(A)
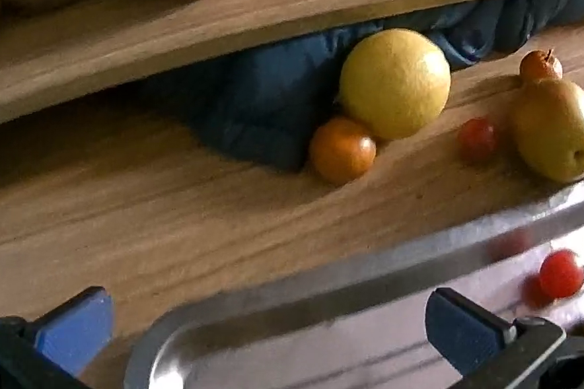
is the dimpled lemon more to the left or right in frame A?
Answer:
right
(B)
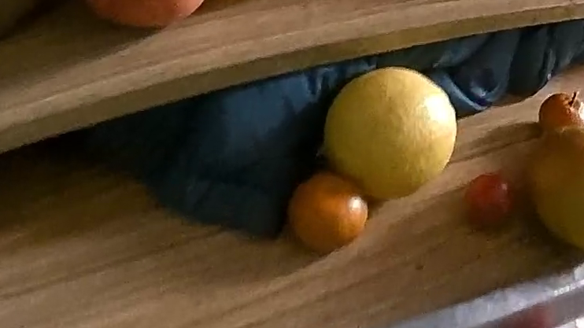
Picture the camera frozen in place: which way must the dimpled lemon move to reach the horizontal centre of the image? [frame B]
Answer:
left
